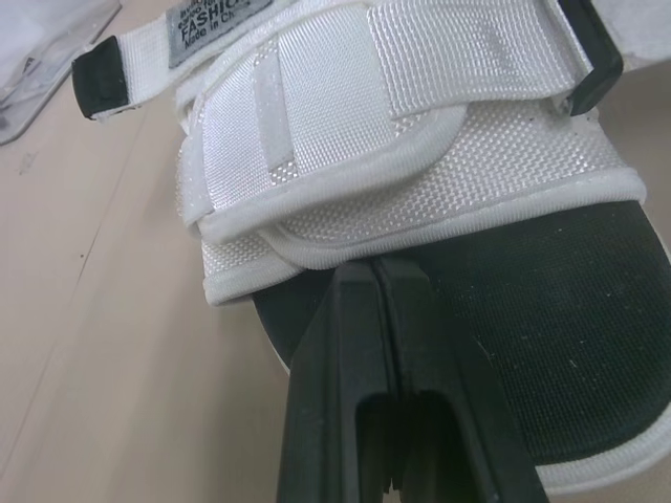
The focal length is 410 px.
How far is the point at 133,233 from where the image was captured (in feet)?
0.69

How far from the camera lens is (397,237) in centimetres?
9.2

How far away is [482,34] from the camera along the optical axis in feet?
0.28

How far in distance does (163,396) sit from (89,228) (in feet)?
0.46

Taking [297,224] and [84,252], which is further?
[84,252]

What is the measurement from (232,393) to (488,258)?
86mm

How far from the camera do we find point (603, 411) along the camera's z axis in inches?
2.84

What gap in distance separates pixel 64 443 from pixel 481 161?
17.0 centimetres

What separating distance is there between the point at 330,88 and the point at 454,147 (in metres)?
0.03

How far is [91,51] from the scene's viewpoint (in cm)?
13.4

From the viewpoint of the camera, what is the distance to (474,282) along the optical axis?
0.09m

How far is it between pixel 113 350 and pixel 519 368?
15.3cm

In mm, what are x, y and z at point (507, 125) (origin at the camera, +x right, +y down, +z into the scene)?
(36, -26, 87)

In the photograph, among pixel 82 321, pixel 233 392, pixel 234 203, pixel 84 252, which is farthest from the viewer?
pixel 84 252

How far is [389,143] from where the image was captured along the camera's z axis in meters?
0.08

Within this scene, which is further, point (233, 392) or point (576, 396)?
point (233, 392)

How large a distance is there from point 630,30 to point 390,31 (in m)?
0.05

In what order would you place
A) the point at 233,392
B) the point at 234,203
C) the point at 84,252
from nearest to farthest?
the point at 234,203, the point at 233,392, the point at 84,252

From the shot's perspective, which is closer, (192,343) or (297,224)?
(297,224)

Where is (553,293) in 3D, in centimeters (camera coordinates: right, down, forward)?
(4.4, 0.9, 8.2)

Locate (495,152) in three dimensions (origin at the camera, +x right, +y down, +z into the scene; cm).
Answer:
(3.4, -2.0, 8.7)

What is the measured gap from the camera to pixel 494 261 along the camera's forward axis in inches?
3.56

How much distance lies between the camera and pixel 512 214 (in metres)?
0.09
